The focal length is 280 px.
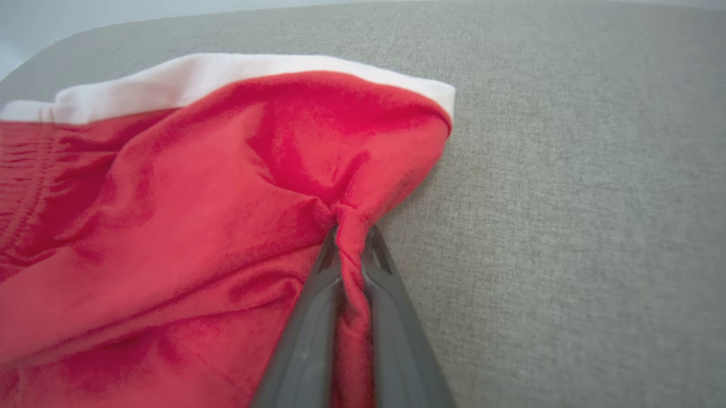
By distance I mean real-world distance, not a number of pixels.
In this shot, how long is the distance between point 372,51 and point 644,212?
17.1 centimetres

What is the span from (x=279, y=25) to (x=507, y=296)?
0.874ft

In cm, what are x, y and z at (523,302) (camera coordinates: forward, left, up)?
(9.5, -5.6, -2.7)

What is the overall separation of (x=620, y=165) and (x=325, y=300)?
0.132m

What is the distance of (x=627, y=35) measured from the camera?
6.15 inches

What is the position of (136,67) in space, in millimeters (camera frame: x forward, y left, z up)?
(235, 199, 139)

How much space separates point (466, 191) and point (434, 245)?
0.029m

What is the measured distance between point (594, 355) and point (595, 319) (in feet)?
0.037

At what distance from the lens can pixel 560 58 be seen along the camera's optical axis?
0.498 feet

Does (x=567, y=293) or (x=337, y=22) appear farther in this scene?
(x=337, y=22)

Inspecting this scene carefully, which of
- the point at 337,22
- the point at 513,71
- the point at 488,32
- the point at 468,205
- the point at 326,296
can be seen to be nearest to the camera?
the point at 326,296

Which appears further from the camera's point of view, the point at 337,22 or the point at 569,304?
the point at 337,22

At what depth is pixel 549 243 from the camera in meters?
0.102

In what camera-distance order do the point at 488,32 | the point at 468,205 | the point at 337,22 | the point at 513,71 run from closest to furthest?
the point at 468,205, the point at 513,71, the point at 488,32, the point at 337,22

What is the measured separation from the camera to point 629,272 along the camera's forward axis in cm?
9.3

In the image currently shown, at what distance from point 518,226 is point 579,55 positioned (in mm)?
122

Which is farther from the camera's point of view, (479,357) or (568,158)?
(568,158)

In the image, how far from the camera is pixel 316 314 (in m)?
0.069

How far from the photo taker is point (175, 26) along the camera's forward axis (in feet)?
0.895

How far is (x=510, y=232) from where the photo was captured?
107mm

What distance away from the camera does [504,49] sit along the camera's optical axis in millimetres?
164

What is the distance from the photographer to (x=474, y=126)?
0.134m

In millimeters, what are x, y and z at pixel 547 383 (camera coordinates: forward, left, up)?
(84, -57, -50)
